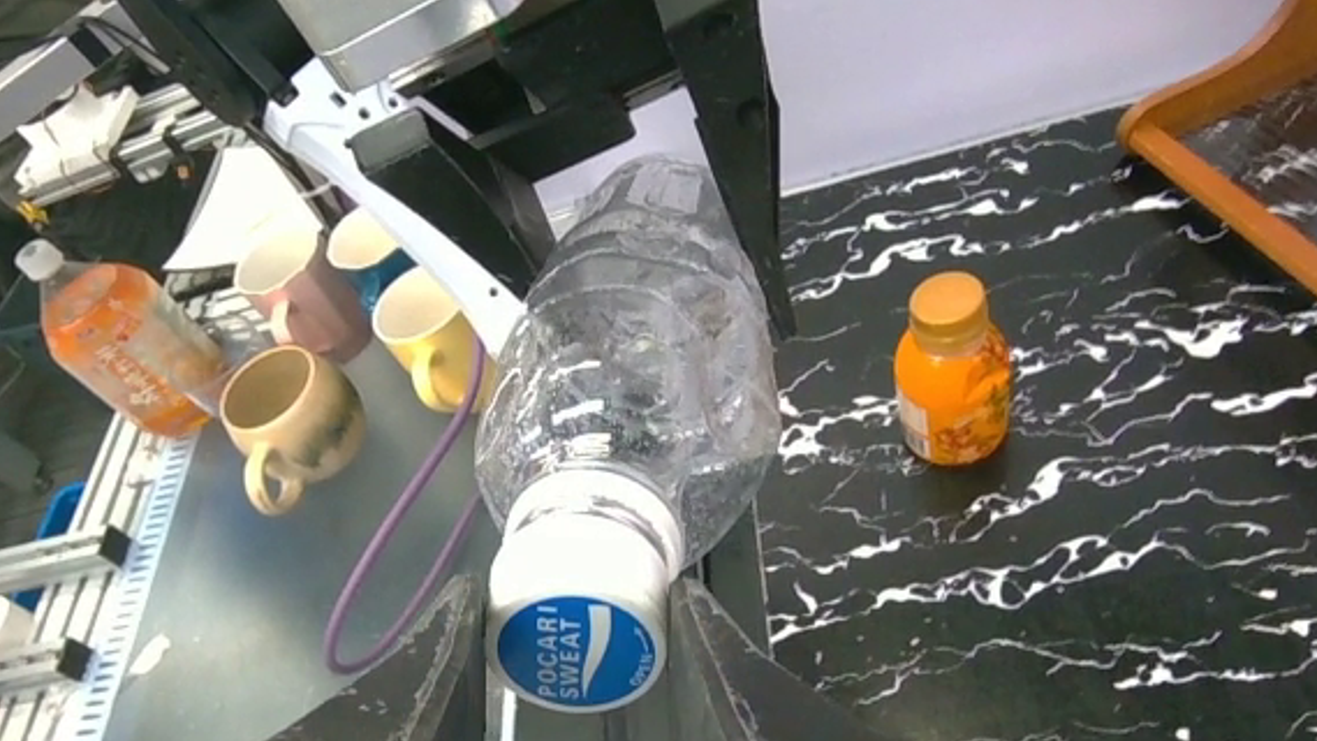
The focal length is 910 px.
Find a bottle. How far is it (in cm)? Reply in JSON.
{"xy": [626, 441], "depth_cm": 15.7}
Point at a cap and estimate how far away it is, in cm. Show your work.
Position in the image: (945, 311)
Edge pixels: (948, 272), (948, 350)
Size in the image = 350 - 272 = 78 px
Physical size ~ 4.3 cm
Distance from the camera = focal length * physical size / size in the image = 910 * 4.3 / 78 = 50.2 cm
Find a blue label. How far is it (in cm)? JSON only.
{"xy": [579, 654], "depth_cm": 13.5}
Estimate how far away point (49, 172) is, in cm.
125.7
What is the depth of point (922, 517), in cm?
55.4
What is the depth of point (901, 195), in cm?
71.3
